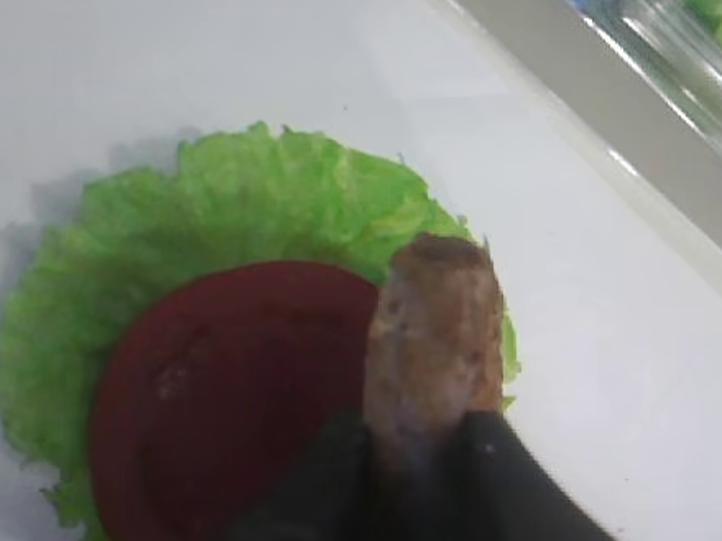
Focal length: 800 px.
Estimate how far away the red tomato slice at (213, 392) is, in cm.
16.9
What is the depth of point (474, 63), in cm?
23.2
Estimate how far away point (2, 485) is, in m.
0.184
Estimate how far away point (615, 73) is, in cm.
22.7
